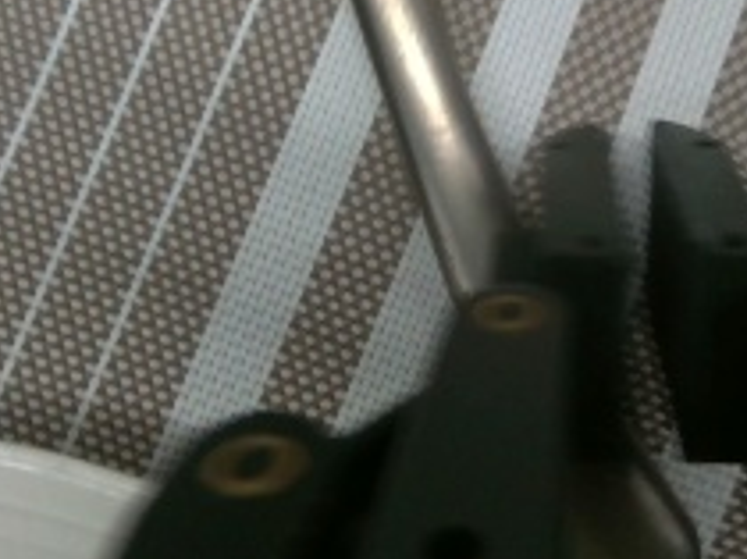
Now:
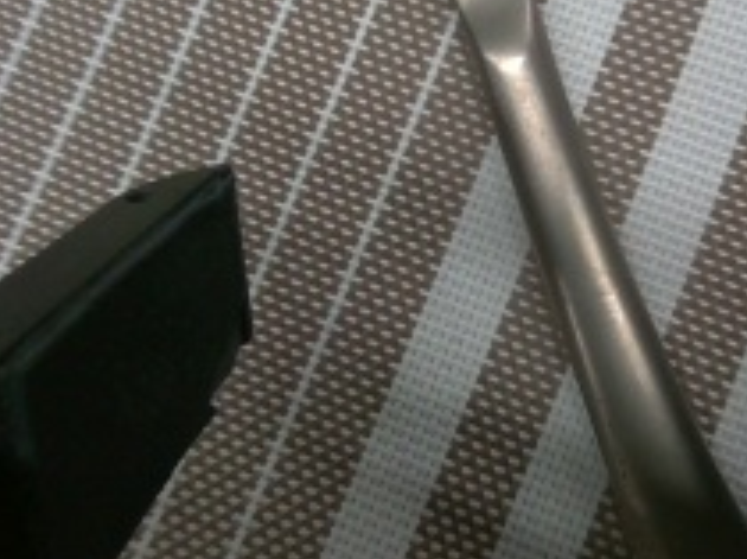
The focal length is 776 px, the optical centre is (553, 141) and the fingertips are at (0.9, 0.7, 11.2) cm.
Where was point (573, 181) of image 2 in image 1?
[418, 25]
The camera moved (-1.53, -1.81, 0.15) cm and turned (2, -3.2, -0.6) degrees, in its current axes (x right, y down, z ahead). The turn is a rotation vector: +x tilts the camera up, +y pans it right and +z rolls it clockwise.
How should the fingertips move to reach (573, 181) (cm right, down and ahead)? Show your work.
Same point in image 1: (418, 25)
Lens distortion: small
Without the rotation = (418, 25) rotated by (-2, 3.2, 0.6) degrees = (464, 52)
Shift in y = 52 - 181 = -129 px
Pixels from centre = 52 - 141 = -89 px
Depth = (focal length * move down - pixels from centre * move ahead) / shift = (776 * (-1.81) - (-89) * 0.15) / (-129) = (-1404.56 - (-13.35)) / (-129) = -1391.21 / (-129) = 10.8 cm
Right of the camera = (x - centre x) * depth / focal length = (573 - 553) * 10.8 / 776 = 0.3 cm
Down from the camera = (y - centre y) * depth / focal length = (181 - 141) * 10.8 / 776 = 0.6 cm
Offset = (right, down, depth) - fingertips = (0.3, 0.6, 10.8) - (0.9, 0.7, 11.2) = (-0.6, -0.1, -0.4) cm
Is that point where the fingertips would close? yes
